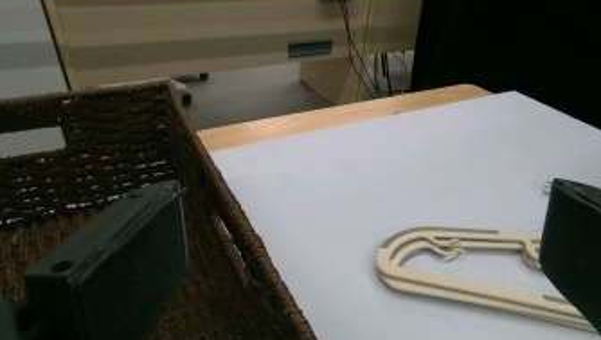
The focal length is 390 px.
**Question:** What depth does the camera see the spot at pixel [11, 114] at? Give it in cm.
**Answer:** 31.8

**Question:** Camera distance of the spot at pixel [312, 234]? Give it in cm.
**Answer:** 37.1

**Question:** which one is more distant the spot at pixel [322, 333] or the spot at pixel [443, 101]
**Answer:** spot at pixel [443, 101]

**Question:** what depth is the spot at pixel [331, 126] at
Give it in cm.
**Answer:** 56.0

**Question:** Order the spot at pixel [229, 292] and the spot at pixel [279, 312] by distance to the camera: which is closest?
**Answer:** spot at pixel [279, 312]

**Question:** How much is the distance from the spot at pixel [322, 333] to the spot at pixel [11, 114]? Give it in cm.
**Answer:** 29.5

